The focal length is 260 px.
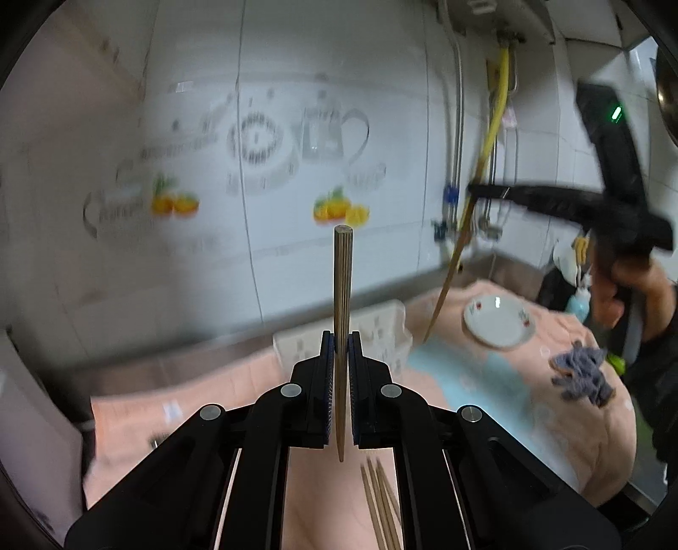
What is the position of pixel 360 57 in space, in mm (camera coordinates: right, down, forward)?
(29, -331, 296)

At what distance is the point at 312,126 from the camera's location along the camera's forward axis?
31.8 centimetres

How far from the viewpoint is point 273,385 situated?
0.38m

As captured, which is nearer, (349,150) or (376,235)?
(349,150)

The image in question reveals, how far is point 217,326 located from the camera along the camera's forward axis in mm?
367

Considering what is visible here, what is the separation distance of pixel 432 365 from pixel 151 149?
56.5 centimetres

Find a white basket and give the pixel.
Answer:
(382, 334)

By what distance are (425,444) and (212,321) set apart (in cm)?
37.9

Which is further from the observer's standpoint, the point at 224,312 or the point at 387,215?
the point at 387,215

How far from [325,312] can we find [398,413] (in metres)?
0.37

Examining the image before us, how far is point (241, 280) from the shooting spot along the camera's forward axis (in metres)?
0.36

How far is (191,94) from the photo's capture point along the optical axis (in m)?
0.22

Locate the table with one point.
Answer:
[593, 444]

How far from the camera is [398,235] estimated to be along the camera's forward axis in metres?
0.47

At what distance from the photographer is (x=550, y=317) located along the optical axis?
0.47 meters

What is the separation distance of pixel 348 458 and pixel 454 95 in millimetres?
665

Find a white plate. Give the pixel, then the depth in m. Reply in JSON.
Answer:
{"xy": [498, 321], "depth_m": 0.538}

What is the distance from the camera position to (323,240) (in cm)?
40.3

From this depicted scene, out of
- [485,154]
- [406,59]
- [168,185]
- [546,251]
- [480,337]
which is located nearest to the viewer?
[168,185]

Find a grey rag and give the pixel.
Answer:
[582, 375]

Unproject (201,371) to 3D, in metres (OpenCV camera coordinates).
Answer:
(-0.220, 0.154, 0.348)
